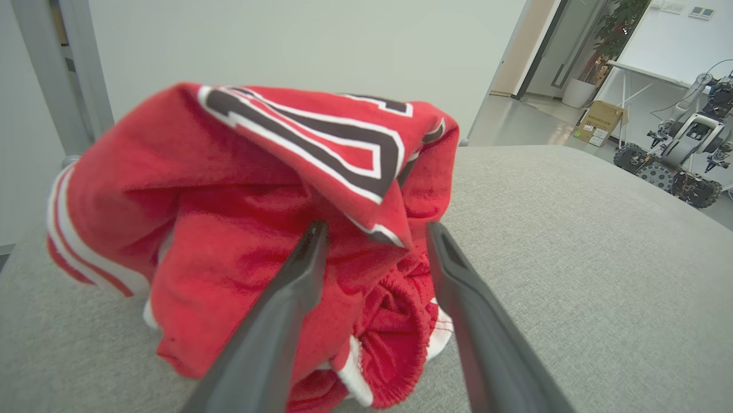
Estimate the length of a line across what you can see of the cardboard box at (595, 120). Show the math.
True size ≈ 27.4 cm
Edge pixels: (584, 114), (613, 131)
Size in the image = √((613 − 584)² + (131 − 114)²) = 34 px
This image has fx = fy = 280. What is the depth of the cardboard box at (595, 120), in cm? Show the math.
Distance from the camera = focal length × true size / size in the image = 280 × 27.4 / 34 = 225.6 cm
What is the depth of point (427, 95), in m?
0.78
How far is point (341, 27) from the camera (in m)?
0.56
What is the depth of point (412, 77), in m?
0.72
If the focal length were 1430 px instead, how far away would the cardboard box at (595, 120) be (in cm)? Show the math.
Distance from the camera = focal length × true size / size in the image = 1430 × 27.4 / 34 = 1152.4 cm
